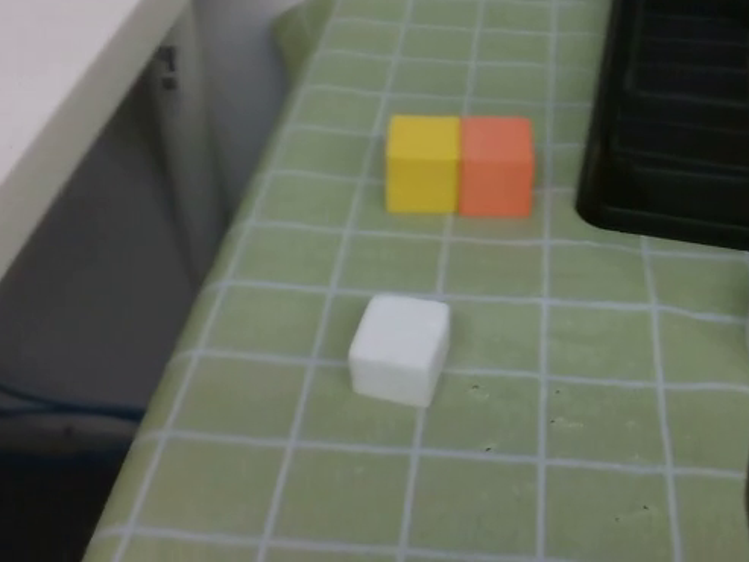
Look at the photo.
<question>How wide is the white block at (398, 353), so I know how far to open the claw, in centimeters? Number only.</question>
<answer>4</answer>
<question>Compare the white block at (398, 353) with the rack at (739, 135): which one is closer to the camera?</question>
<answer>white block</answer>
